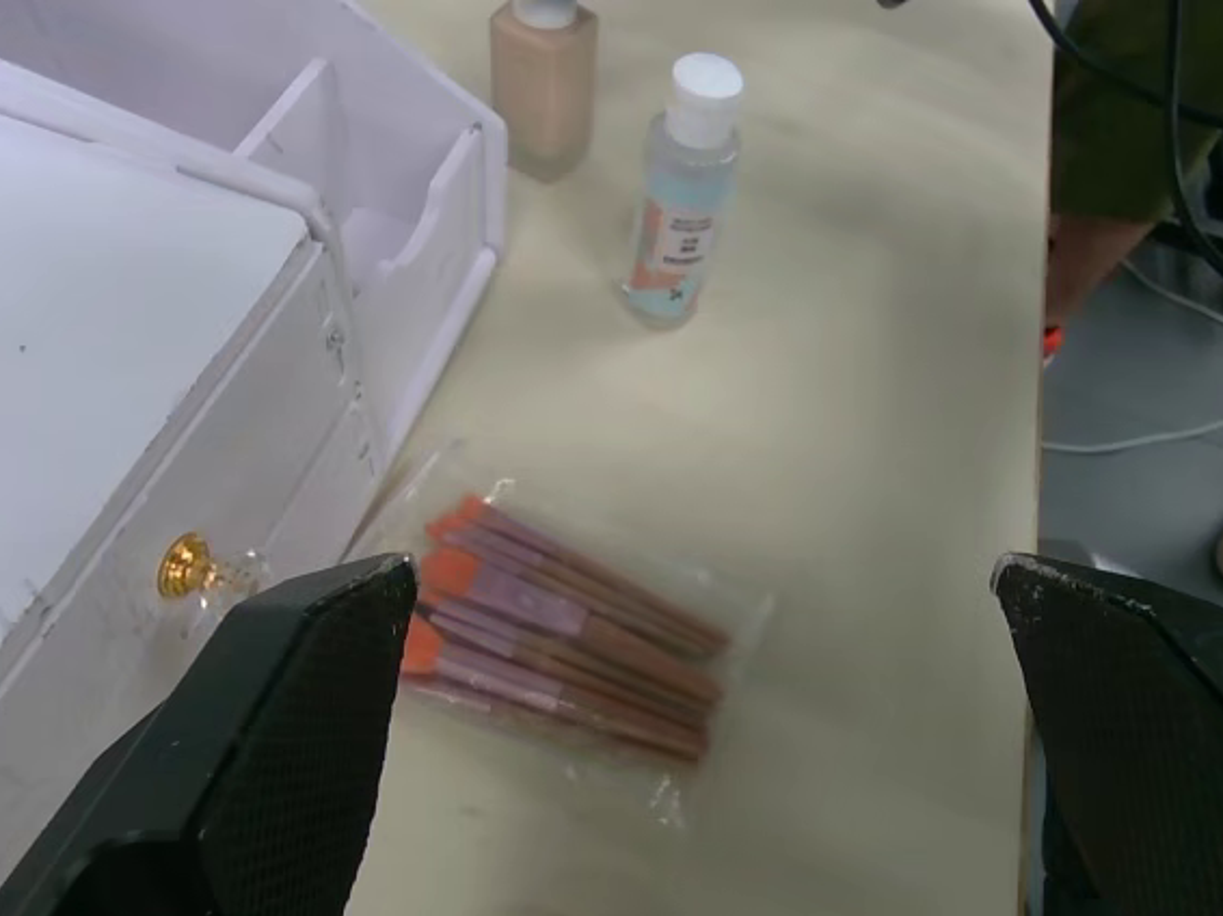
[INFO] range the organizer at column 243, row 361 to the bottle at column 694, row 139: 16.4 centimetres
[INFO] farther from camera (the organizer at column 243, row 361 vs the white cap at column 707, row 85): the white cap
[INFO] lens-to-bottle at column 694, row 139 distance: 27.1 centimetres
[INFO] the bottle at column 694, row 139 actual length: 10.2 centimetres
[INFO] gripper opening for the bottle at column 694, row 139: 3.0 centimetres
